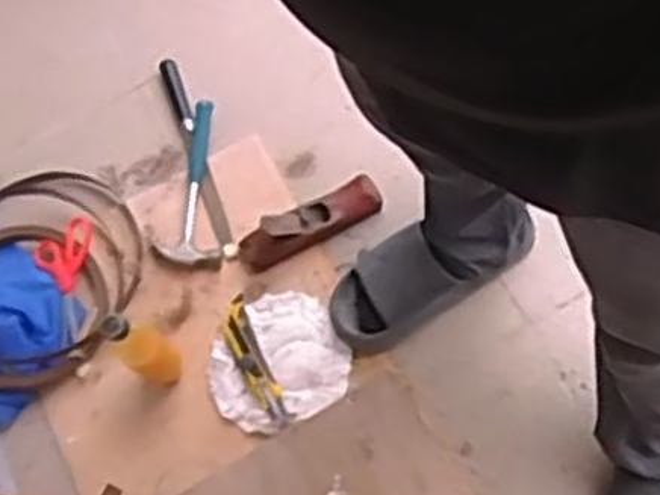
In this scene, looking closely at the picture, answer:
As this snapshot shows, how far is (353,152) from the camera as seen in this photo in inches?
53.72

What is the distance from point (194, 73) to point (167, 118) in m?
0.074

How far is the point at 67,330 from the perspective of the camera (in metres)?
1.301

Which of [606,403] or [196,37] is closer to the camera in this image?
[606,403]

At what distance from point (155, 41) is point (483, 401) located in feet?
2.261

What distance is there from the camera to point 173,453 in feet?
4.143

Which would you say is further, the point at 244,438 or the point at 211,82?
the point at 211,82

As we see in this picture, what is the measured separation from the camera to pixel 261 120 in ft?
4.610

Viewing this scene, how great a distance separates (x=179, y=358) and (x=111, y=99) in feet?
1.310

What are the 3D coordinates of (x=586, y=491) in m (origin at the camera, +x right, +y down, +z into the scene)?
(0.293, 0.279, 1.168)

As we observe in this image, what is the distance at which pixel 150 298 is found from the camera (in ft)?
4.357

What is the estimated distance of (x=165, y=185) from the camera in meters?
1.395

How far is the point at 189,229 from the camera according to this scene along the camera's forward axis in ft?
4.463

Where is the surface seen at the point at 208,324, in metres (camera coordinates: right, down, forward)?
(-0.154, 0.098, 1.321)

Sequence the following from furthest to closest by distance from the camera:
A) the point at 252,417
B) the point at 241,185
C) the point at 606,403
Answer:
the point at 241,185 > the point at 252,417 > the point at 606,403

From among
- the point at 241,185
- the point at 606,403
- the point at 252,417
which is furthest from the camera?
the point at 241,185

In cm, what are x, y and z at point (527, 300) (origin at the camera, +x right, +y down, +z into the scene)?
(24.6, 6.6, 127.7)

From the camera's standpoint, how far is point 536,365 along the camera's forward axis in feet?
4.069

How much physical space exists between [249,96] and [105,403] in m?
0.450

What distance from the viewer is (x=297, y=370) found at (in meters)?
1.259

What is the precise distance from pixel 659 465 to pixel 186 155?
0.730 meters

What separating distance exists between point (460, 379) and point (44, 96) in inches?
27.92

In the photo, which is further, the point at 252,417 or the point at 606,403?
the point at 252,417
